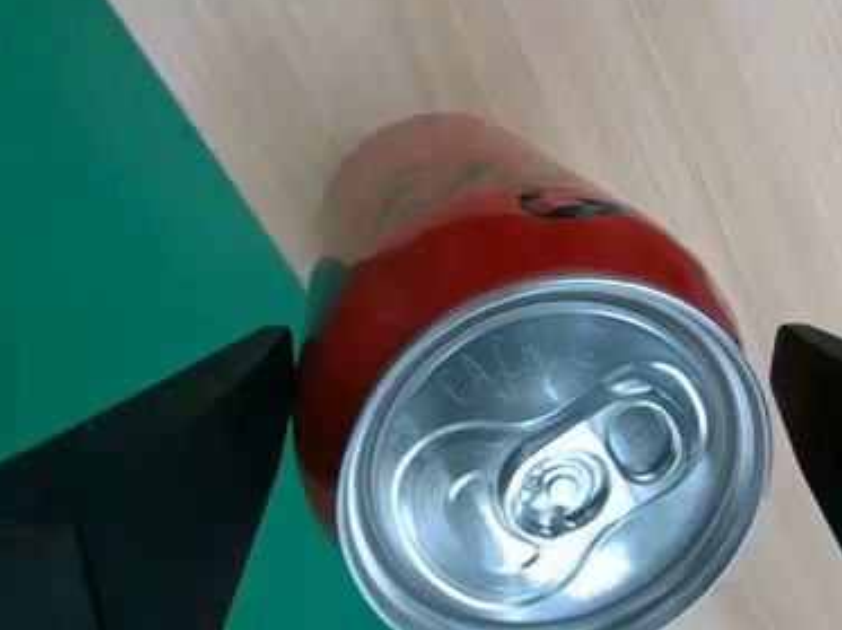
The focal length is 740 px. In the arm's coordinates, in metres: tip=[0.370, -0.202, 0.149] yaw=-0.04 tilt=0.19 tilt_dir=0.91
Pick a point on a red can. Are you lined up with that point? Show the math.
Red can: pixel (531, 436)
Where the gripper would land: (552, 364)
Error right in the picture ≈ -0.007 m
Error up in the picture ≈ -0.001 m
Picture right, in the arm's axes = (cos(yaw), sin(yaw)) = (cos(-0.04), sin(-0.04)) = (0.999, -0.040)
Picture up, in the arm's axes = (-sin(yaw), cos(yaw)) = (0.040, 0.999)
Move = error right * picture right + error up * picture up = -0.007 * (0.999, -0.040) + (-0.001) * (0.040, 0.999) = (-0.007, -0.001) m
Target = tip + move = (0.370, -0.202) + (-0.007, -0.001) = (0.363, -0.203) m
Length of the move = sqrt((-0.007)^2 + (-0.001)^2) = 0.007 m
Lined up (within 0.02 m)? 0.007 < 0.02, so yes
